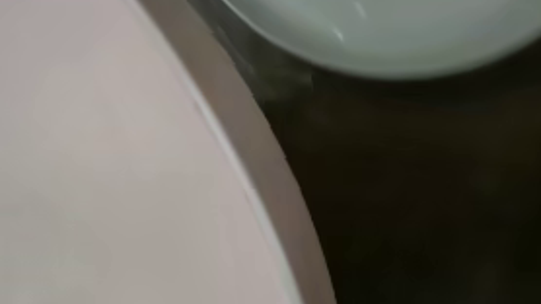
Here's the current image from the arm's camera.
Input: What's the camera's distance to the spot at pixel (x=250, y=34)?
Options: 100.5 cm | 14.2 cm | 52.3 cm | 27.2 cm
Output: 27.2 cm
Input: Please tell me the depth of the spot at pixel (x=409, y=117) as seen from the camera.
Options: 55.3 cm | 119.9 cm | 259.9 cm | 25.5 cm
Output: 25.5 cm
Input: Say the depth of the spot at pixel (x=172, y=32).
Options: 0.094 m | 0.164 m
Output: 0.094 m
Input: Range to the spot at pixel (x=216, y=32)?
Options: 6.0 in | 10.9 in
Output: 10.9 in
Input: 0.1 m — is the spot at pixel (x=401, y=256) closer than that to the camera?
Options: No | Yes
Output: No
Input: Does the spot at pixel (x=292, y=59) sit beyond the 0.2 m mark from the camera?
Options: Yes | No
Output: Yes
